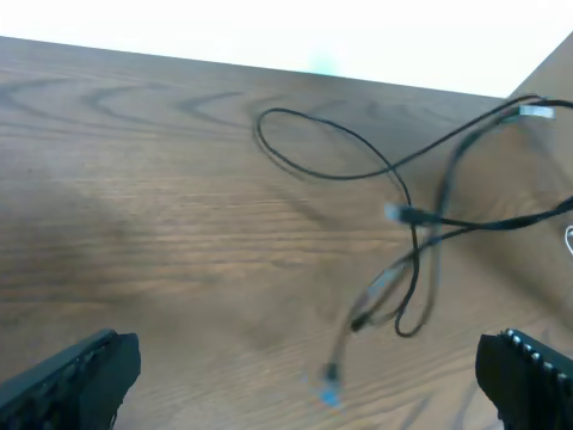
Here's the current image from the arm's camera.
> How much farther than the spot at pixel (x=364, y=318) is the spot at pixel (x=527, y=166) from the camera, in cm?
Depth difference is 40.5 centimetres.
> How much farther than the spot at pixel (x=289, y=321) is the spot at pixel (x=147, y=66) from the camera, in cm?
Depth difference is 13.4 centimetres.
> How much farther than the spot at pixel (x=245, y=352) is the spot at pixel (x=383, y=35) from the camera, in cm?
Depth difference is 30.8 centimetres.
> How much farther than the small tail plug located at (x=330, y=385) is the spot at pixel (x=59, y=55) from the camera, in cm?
Depth difference is 10.5 centimetres.
